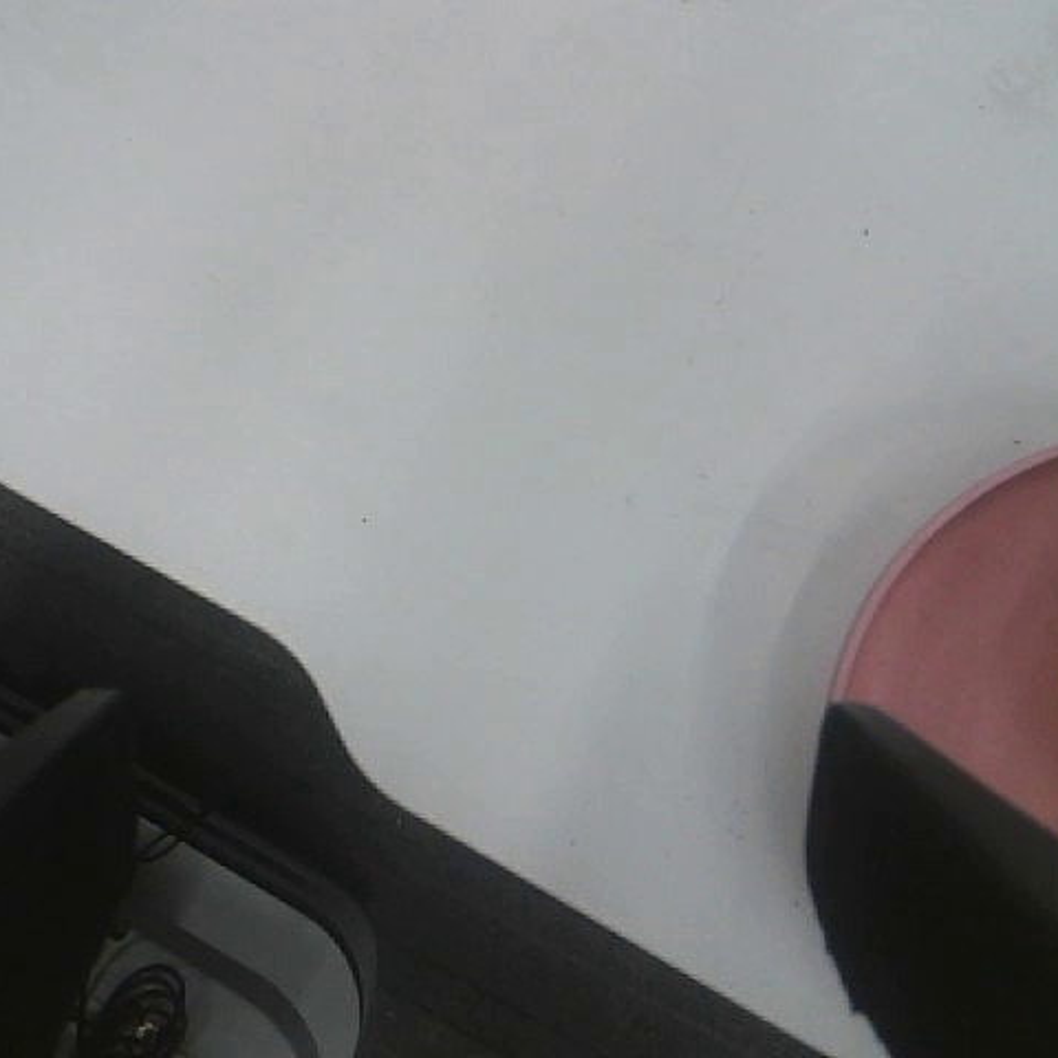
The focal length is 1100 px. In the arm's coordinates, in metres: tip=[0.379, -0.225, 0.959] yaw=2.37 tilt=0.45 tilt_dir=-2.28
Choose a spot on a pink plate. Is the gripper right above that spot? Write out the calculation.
Pink plate: at (966, 638)
Going straight down, the gripper lands at: (489, 651)
Offset right in the picture ≈ 0.142 m
Offset up in the picture ≈ 0.005 m
Picture right, in the arm's axes = (cos(yaw), sin(yaw)) = (cos(2.37), sin(2.37)) = (-0.717, 0.697)
Picture up, in the arm's axes = (-sin(yaw), cos(yaw)) = (-0.697, -0.717)
Move = offset right * picture right + offset up * picture up = 0.142 * (-0.717, 0.697) + 0.005 * (-0.697, -0.717) = (-0.105, 0.095) m
New position = tip + move = (0.379, -0.225) + (-0.105, 0.095) = (0.274, -0.130) m
Distance to move = sqrt((-0.105)^2 + 0.095^2) = 0.142 m
Lined up (within 0.02 m)? 0.142 >= 0.02, so no
